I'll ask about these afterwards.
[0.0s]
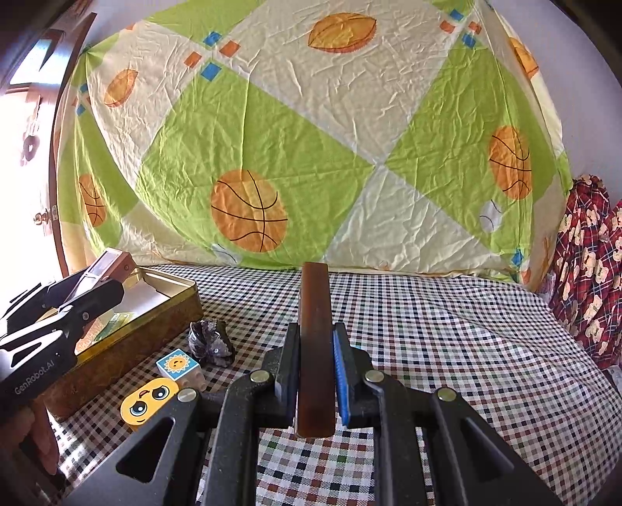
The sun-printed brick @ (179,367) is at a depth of 18.1 cm.
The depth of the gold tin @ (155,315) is 23.6 cm.
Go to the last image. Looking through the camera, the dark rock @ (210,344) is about 22.4 cm away.
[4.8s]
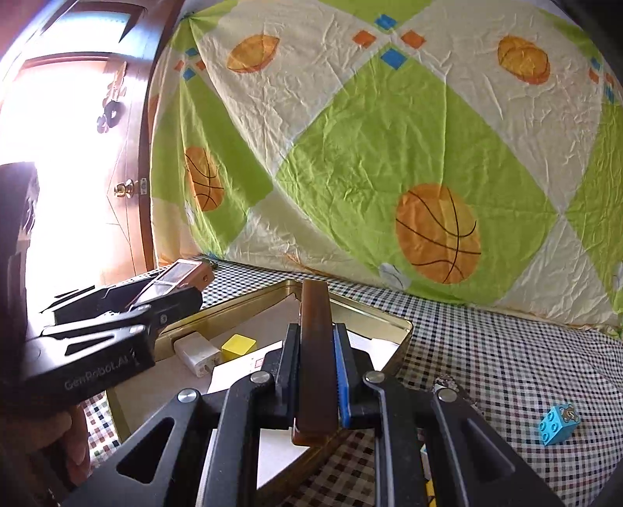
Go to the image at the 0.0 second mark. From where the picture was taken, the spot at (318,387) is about 8.9 cm away.
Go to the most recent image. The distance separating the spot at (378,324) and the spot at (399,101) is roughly 34.2 cm.
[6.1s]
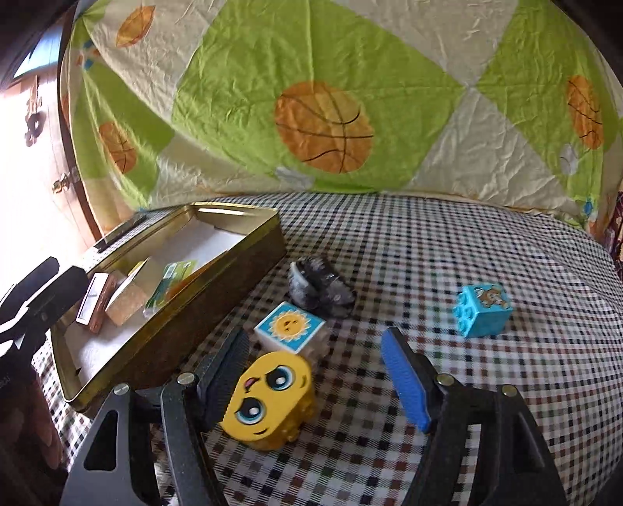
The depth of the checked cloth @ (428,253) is 25.5 cm.
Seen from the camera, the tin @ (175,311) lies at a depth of 15.6 cm.
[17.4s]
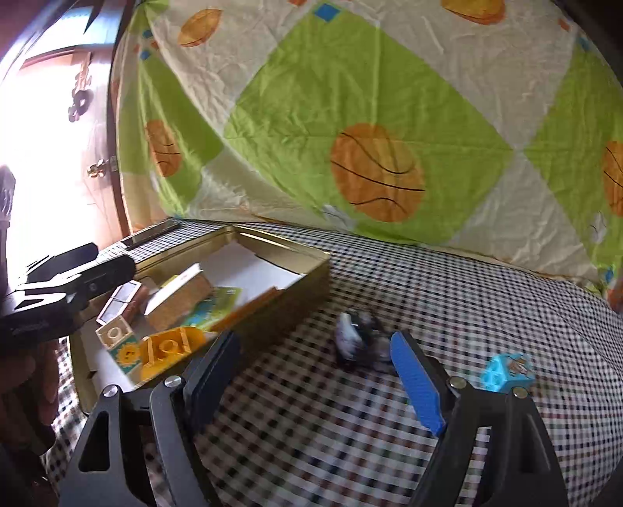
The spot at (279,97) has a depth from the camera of 33.0 cm.
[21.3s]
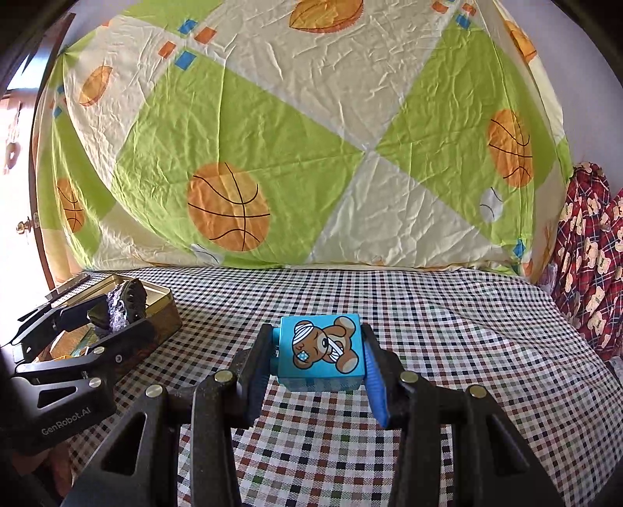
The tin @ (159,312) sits 24.3 cm from the camera.
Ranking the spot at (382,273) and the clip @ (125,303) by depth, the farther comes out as the spot at (382,273).
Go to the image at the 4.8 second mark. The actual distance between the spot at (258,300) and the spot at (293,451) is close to 20.9 cm.
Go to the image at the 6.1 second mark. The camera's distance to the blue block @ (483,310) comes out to 14.3 cm.
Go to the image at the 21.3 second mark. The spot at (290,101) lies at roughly 30.9 cm from the camera.
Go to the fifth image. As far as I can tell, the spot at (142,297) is 15.8 cm from the camera.
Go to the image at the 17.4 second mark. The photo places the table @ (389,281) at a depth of 31.5 cm.
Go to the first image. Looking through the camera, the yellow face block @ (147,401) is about 13.6 cm away.
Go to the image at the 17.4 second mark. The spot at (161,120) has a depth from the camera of 41.8 cm.
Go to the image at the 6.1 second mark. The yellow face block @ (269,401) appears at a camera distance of 11.2 cm.
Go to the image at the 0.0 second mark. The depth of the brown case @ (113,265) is 12.4 cm.
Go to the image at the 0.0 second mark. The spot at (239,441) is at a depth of 4.8 cm.
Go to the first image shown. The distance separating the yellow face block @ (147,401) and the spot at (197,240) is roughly 39.1 cm.
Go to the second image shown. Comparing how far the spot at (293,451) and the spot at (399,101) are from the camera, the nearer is the spot at (293,451).
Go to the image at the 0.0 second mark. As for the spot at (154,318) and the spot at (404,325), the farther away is the spot at (404,325).
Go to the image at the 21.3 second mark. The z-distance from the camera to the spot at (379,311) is 31.0 cm.
